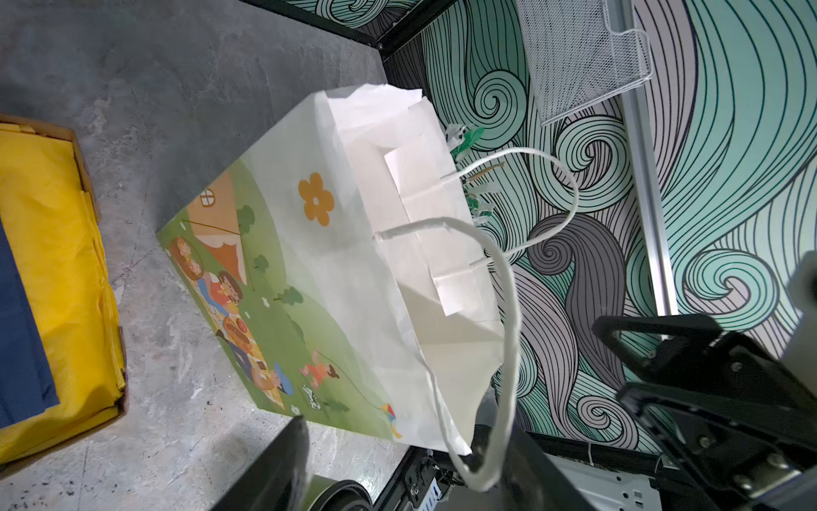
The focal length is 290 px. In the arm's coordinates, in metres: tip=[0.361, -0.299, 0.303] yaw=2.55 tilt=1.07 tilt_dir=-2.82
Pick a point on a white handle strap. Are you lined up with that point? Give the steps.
White handle strap: pixel (481, 485)
Where the gripper would land, going straight down: (174, 383)
Gap right in the picture ≈ 0.043 m
Gap up in the picture ≈ -0.026 m
Picture right, in the arm's axes = (cos(yaw), sin(yaw)) = (cos(2.55), sin(2.55)) = (-0.830, 0.558)
Picture up, in the arm's axes = (-sin(yaw), cos(yaw)) = (-0.558, -0.830)
Move = gap right * picture right + gap up * picture up = 0.043 * (-0.830, 0.558) + (-0.026) * (-0.558, -0.830) = (-0.021, 0.046) m
Target = tip + move = (0.361, -0.299) + (-0.021, 0.046) = (0.340, -0.253) m
Distance to move = sqrt((-0.021)^2 + 0.046^2) = 0.051 m
Lined up (within 0.02 m)? 0.051 >= 0.02, so no
